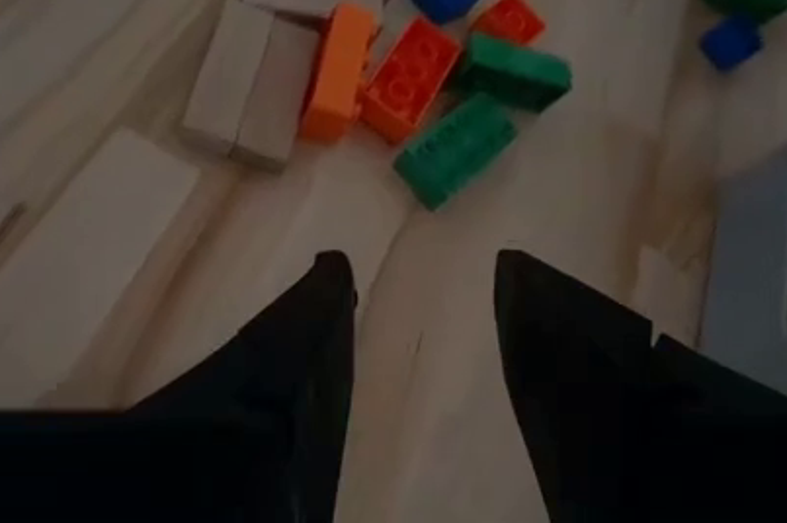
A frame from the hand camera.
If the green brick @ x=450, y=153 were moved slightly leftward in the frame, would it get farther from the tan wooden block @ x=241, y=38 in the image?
no
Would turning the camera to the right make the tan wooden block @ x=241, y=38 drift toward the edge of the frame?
yes
